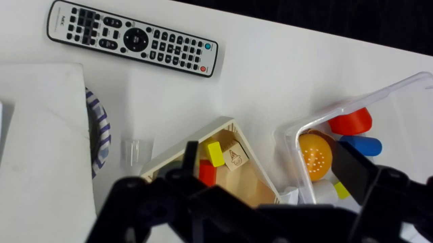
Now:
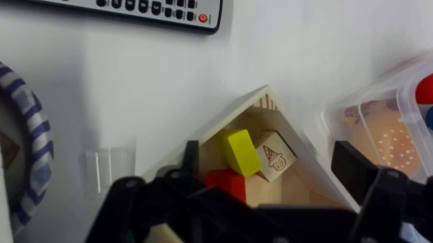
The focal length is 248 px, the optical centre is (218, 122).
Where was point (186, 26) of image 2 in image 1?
[192, 73]
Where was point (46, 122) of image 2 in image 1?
[109, 124]
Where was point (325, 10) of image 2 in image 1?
[284, 65]
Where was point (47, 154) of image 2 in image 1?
[108, 141]
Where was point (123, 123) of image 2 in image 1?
[148, 126]
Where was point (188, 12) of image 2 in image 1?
[194, 65]
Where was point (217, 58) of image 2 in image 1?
[209, 90]
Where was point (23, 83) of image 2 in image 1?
[98, 101]
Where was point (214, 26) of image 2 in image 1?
[209, 74]
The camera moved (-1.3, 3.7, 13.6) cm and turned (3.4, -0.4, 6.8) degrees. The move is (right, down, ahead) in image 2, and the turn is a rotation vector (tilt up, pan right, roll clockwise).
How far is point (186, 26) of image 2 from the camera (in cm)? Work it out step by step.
Match in image 1: (192, 73)
Lens distortion: small
Corrected for the turn = (192, 73) rotated by (-3.4, 0.4, -6.8) degrees = (189, 91)
Shift in y = 91 - 26 = 65 px
Pixels from centre = 91 - 122 = -31 px
Depth = (focal length · move down - pixels from centre · move ahead) / shift = (248 · 3.7 - (-31) · 13.6) / 65 = (917.6 - (-421.6)) / 65 = 1339.2 / 65 = 20.6 cm
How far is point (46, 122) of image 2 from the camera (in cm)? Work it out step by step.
Match in image 1: (109, 124)
Lens distortion: small
Corrected for the turn = (109, 124) rotated by (-3.4, 0.4, -6.8) degrees = (113, 151)
Shift in x = 113 - 46 = 67 px
Pixels from centre = 113 - 218 = -105 px
Depth = (focal length · move right - pixels from centre · move ahead) / shift = (248 · (-1.3) - (-105) · 13.6) / 67 = (-322.4 - (-1428)) / 67 = 1105.6 / 67 = 16.5 cm
